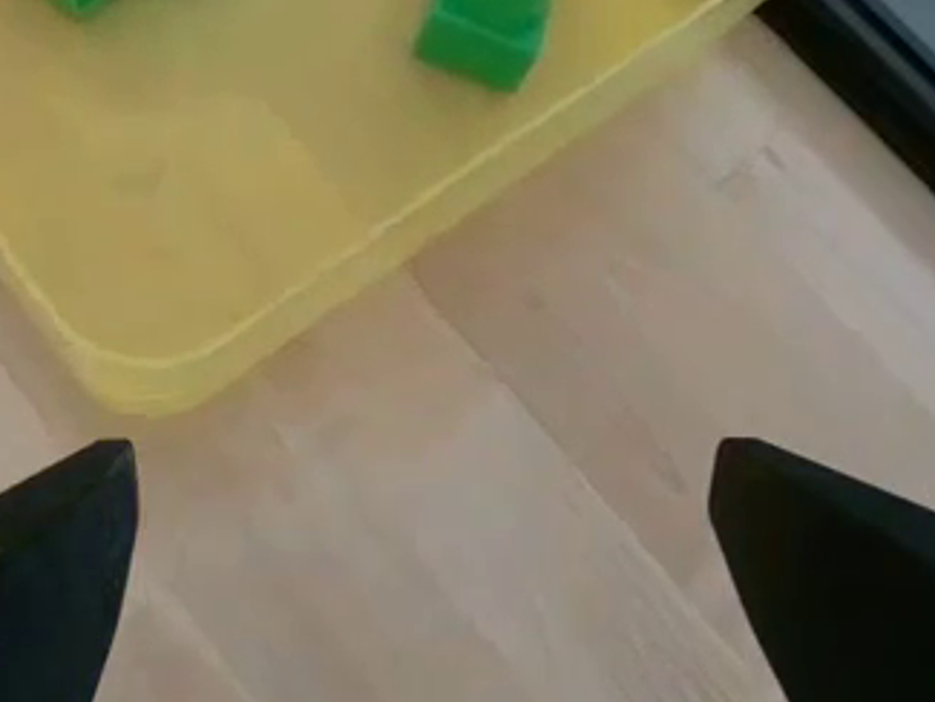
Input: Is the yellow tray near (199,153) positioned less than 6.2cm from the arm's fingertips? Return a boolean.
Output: False
